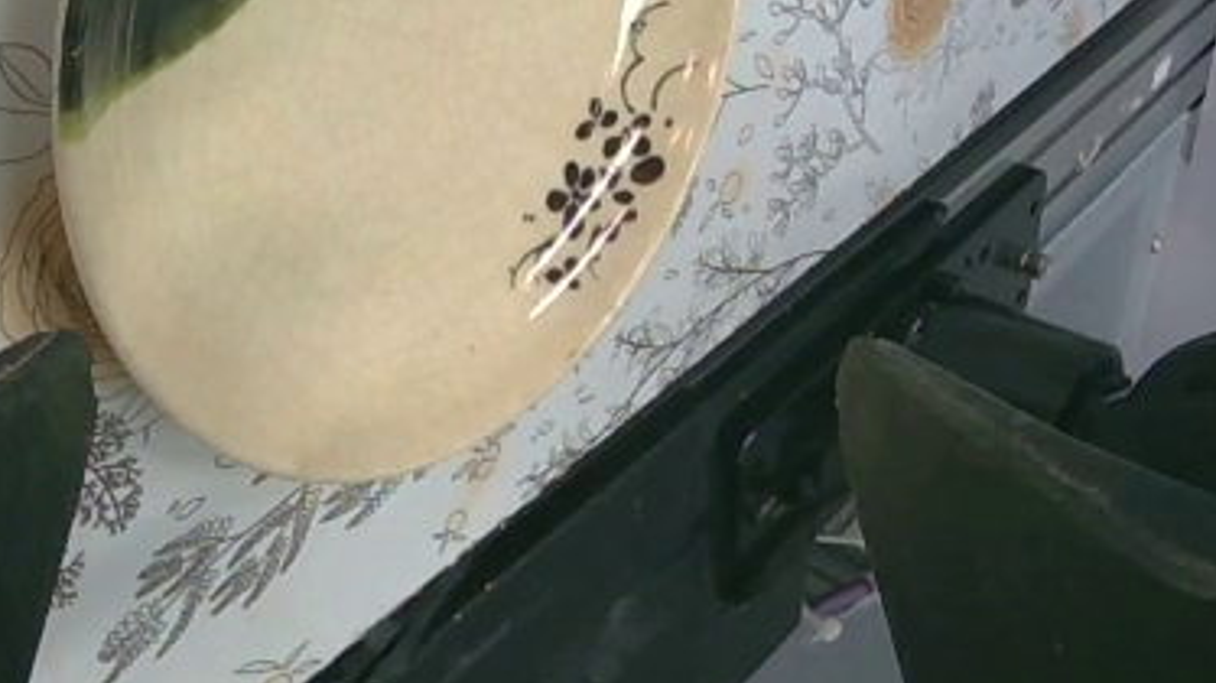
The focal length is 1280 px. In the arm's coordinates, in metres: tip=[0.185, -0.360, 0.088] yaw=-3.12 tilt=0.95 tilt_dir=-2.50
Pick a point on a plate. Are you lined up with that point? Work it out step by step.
Plate: pixel (395, 24)
Going straight down, the gripper lands at: (155, 231)
Offset right in the picture ≈ 0.052 m
Offset up in the picture ≈ 0.021 m
Picture right, in the arm's axes = (cos(yaw), sin(yaw)) = (cos(-3.12), sin(-3.12)) = (-1.000, -0.022)
Picture up, in the arm's axes = (-sin(yaw), cos(yaw)) = (0.022, -1.000)
Move = offset right · picture right + offset up · picture up = 0.052 · (-1.000, -0.022) + 0.021 · (0.022, -1.000) = (-0.052, -0.022) m
Goal = tip + move = (0.185, -0.360) + (-0.052, -0.022) = (0.133, -0.382) m
Length of the move = √((-0.052)² + (-0.022)²) = 0.056 m
Lined up (within 0.02 m)? 0.056 ≥ 0.02, so no
